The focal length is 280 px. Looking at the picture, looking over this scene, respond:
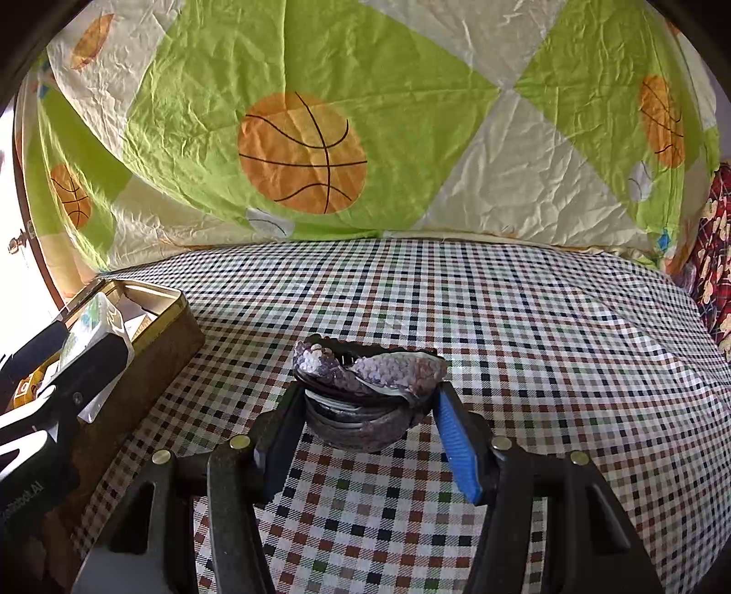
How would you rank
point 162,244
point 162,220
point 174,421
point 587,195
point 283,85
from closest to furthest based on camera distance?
point 174,421, point 283,85, point 587,195, point 162,220, point 162,244

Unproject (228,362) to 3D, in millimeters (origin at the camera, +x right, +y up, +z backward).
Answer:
(-115, -39, -207)

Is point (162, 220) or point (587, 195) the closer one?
point (587, 195)

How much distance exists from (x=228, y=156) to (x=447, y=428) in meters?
0.356

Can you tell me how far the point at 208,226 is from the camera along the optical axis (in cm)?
36.0

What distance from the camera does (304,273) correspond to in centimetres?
30.8

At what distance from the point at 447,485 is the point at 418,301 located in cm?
16.5

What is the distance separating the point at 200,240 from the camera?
0.377m

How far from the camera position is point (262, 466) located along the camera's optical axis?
6.5 centimetres

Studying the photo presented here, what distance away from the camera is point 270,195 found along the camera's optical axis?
0.308m

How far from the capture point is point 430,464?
0.448 ft

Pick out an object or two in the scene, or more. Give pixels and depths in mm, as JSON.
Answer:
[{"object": "tin", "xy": [156, 338], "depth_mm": 171}, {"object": "checkered cloth", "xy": [526, 343], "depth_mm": 201}]

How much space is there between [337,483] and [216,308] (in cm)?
22.3

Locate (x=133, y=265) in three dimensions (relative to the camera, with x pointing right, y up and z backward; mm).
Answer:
(-437, 92, -380)

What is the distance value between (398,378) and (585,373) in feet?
0.566

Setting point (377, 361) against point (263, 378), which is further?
point (263, 378)

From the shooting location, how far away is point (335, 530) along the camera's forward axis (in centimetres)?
10.9

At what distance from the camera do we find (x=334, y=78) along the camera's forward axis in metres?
0.217
